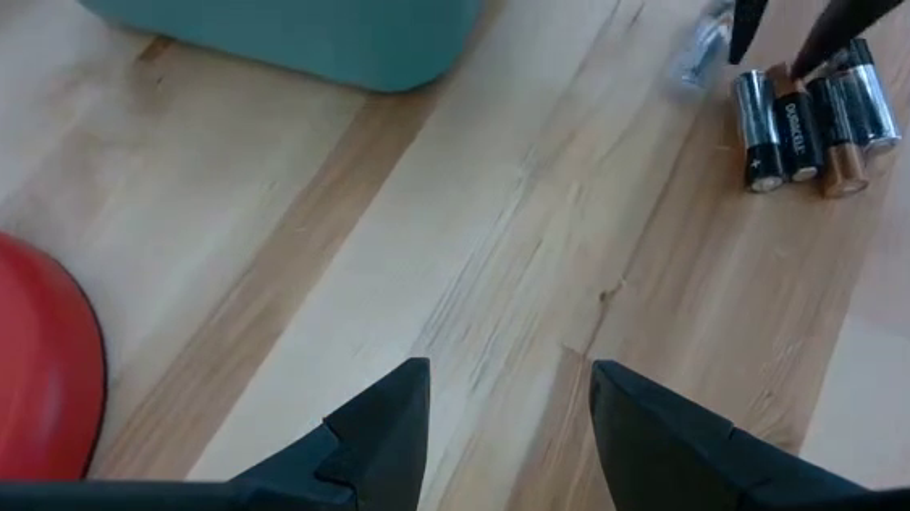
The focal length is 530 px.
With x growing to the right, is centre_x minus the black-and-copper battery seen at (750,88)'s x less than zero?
Yes
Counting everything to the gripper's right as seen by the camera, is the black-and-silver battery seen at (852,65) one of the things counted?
Yes
